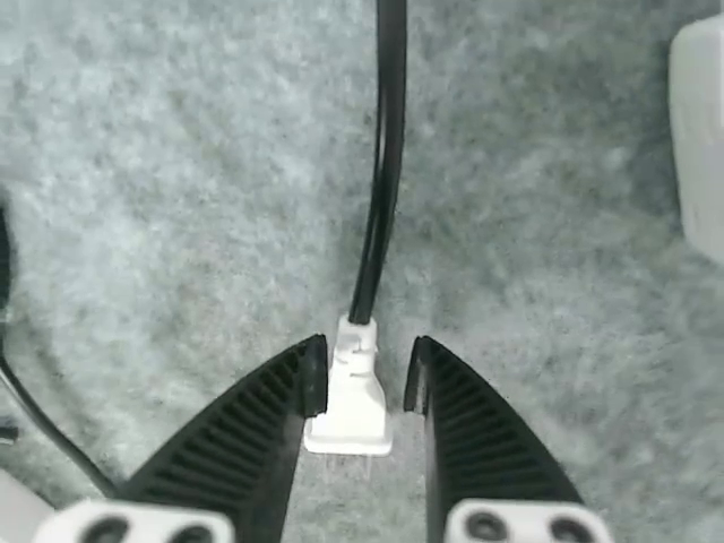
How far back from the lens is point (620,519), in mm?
Approximately 166 mm.
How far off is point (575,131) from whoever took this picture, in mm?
Approximately 118 mm.
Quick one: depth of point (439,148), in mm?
Approximately 120 mm.
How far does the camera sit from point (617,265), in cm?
Approximately 13.1 cm.
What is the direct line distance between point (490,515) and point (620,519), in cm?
Approximately 12.2 cm.
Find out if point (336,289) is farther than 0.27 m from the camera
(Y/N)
N.
